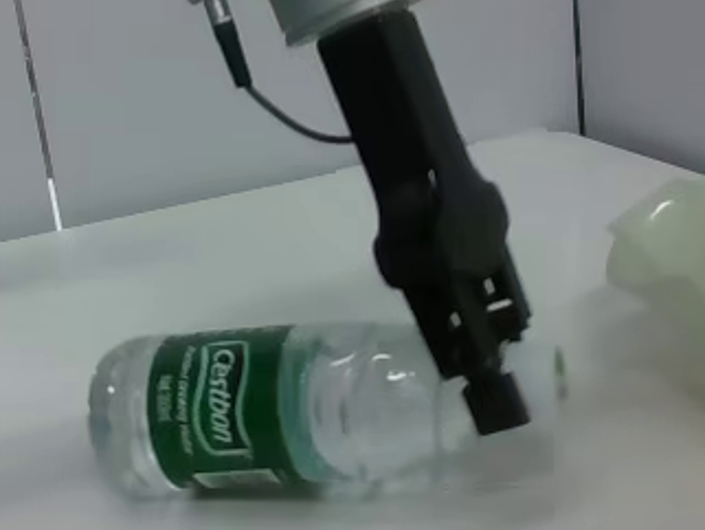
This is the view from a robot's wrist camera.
- range offset the point at (x=86, y=374) behind the point at (x=273, y=506) (centimeters): 14.5
- the point at (x=273, y=506) to the point at (x=161, y=416) dist (centimeters): 5.5
- the point at (x=157, y=352)/the point at (x=497, y=315) closer to camera: point at (x=497, y=315)
- the point at (x=695, y=91) range from camera (centimeters): 88.3
- the point at (x=161, y=416) z-depth (centimeters): 49.8
- camera range to the point at (x=159, y=16) (centimeters): 90.7
- point-to-point distance the point at (x=157, y=352)–the point at (x=159, y=16) (centimeters): 44.5
